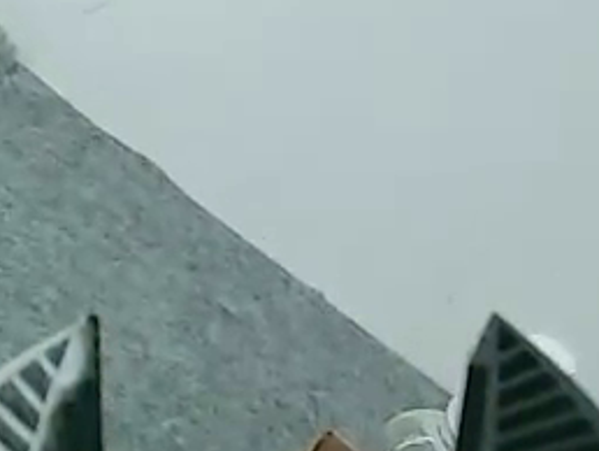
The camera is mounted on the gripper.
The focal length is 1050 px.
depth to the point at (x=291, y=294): 0.577 metres
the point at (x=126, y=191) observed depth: 0.555 metres
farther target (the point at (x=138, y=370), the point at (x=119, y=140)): The point at (x=119, y=140)
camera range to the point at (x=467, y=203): 0.558 metres
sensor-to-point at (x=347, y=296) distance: 0.594 metres
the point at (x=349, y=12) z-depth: 0.534 metres
